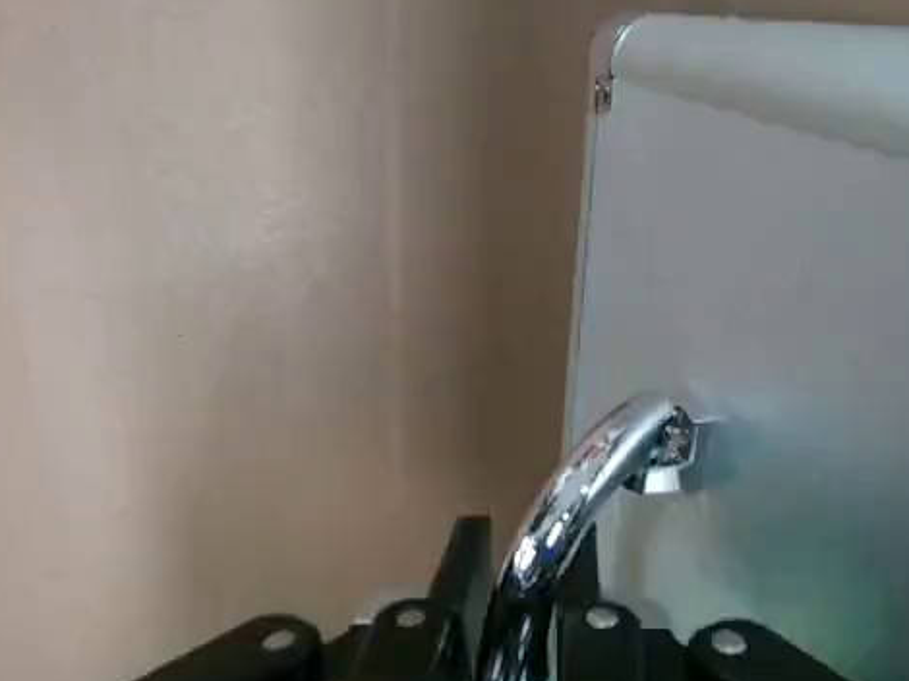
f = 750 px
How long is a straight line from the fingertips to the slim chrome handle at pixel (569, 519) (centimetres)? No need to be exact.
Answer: 2 centimetres.
